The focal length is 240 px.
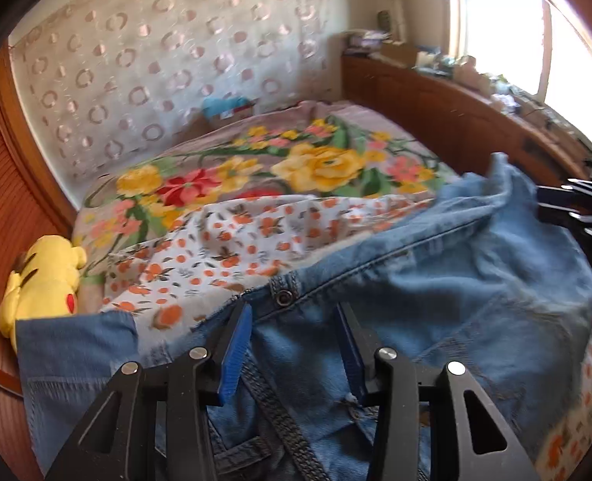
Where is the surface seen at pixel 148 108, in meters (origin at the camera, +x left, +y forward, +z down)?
(0.995, 1.196, -0.914)

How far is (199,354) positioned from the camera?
7.3cm

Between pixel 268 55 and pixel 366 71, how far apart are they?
2.347 feet

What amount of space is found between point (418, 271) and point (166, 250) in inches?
18.67

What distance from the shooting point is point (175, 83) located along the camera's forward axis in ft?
3.885

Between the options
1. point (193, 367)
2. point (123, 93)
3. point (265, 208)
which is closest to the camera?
point (193, 367)

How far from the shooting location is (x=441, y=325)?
0.442ft

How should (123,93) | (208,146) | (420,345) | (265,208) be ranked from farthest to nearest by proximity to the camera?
1. (123,93)
2. (208,146)
3. (265,208)
4. (420,345)

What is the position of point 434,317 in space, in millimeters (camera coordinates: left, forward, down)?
(-97, 138, 52)

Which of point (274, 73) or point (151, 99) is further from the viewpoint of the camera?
point (274, 73)

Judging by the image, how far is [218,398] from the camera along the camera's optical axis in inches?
2.35

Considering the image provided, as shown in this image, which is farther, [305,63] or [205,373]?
[305,63]

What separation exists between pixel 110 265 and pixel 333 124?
38.54 inches

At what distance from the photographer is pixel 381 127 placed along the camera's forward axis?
944 millimetres

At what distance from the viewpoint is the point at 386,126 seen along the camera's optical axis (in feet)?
3.142

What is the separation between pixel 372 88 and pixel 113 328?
6.139 feet

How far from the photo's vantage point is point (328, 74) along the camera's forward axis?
60.87 inches

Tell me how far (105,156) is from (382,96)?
2.035m

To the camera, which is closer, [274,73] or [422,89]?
[422,89]

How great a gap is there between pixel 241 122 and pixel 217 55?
0.783 meters

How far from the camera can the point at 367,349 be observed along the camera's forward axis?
7.8 centimetres

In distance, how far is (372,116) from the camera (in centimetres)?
102.9

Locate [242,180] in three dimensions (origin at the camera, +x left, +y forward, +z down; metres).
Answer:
(0.164, 0.712, -0.187)
